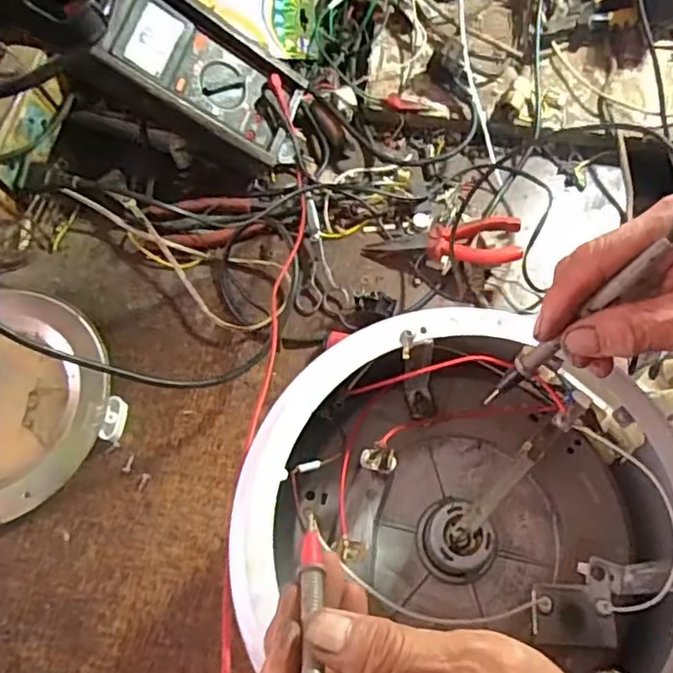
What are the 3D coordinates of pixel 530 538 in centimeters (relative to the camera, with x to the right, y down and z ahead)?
(12.2, 12.6, 38.4)

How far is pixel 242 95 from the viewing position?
23.44 inches

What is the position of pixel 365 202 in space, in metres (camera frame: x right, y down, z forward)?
(0.029, -0.132, 0.612)

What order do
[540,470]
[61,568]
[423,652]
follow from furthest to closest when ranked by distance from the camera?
[61,568], [540,470], [423,652]

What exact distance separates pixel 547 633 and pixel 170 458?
32.4 cm

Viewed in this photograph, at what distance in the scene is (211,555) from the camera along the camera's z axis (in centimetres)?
50.2

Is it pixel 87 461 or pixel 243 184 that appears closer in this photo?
pixel 87 461

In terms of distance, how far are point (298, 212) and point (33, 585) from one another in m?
0.379

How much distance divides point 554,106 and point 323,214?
26.5cm

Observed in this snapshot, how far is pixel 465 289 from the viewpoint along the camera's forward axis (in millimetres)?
586

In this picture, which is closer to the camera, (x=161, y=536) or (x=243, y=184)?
(x=161, y=536)

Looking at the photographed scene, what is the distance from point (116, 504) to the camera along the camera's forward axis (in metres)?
0.516

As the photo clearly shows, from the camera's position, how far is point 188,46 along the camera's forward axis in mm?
571

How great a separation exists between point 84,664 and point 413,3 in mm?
674

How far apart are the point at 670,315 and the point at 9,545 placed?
49.8 centimetres

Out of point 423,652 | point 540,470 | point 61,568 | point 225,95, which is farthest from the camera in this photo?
point 225,95

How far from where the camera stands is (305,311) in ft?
1.894

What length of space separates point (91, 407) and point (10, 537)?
113 mm

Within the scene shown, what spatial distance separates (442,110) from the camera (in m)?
0.632

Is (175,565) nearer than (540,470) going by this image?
No

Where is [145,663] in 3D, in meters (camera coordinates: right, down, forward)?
(-0.139, 0.240, 0.472)

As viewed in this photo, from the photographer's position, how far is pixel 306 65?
657 millimetres

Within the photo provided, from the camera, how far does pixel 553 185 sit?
635 millimetres
